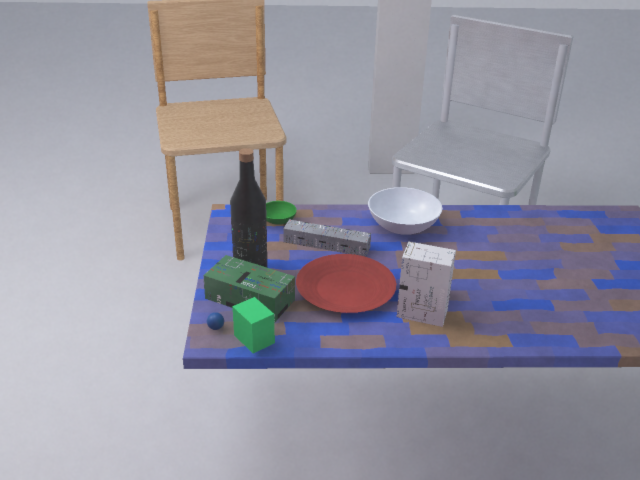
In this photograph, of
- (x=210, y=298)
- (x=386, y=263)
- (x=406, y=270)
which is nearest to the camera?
(x=406, y=270)

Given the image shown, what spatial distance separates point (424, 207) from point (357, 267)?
305 mm

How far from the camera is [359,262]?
1.69 m

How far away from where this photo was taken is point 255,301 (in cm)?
146.0

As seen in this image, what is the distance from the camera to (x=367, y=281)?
5.396 feet

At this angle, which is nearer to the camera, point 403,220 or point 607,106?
point 403,220

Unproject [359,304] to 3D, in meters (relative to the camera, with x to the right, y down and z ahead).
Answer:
(0.084, 0.137, 1.572)

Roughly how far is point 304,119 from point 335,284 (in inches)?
93.95

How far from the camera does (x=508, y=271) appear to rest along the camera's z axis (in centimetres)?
169.5

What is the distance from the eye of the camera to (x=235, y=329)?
1471 mm

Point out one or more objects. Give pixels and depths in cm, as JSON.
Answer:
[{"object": "bottle", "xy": [248, 214], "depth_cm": 154.6}, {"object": "box", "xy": [425, 283], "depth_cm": 147.9}]

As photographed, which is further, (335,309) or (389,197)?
(389,197)

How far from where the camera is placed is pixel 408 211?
6.215 feet

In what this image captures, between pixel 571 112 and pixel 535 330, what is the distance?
283.9 cm

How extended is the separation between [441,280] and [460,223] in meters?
0.44

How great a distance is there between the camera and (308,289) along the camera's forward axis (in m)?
1.60

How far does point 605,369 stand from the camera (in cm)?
231.4

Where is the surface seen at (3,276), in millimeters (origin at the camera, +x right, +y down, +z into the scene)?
(-1138, 131, 2668)
